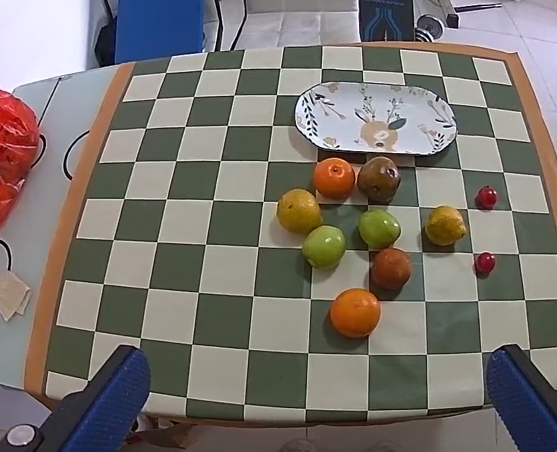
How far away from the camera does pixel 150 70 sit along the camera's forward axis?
0.85 meters

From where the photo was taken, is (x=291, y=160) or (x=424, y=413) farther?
(x=291, y=160)

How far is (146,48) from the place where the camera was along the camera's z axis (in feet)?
3.99

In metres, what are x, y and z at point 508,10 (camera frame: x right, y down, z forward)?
(1.360, -1.325, 1.942)

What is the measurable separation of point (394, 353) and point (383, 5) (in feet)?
5.70

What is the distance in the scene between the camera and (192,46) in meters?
1.22

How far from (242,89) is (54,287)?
51.8 cm

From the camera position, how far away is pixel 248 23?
134.0cm

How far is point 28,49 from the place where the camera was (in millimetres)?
934

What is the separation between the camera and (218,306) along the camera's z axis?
60.1cm

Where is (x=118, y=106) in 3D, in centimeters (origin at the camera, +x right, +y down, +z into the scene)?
(-35.0, -25.6, 81.0)

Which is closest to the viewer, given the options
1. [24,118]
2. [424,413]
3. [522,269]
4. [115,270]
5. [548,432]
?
[548,432]

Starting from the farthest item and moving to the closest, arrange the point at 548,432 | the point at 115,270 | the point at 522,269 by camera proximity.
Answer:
the point at 115,270 > the point at 522,269 > the point at 548,432

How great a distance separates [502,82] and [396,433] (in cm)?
99.1

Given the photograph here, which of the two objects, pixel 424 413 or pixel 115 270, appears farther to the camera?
pixel 115 270

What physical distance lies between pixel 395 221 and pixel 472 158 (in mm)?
218

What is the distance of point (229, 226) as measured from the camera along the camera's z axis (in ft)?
2.15

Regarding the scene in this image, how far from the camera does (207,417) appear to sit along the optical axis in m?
0.53

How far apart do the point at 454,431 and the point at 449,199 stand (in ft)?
2.68

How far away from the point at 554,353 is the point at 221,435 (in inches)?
38.28

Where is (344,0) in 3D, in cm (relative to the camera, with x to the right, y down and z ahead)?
(21.9, -79.7, 127.6)

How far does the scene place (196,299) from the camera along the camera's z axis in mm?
608
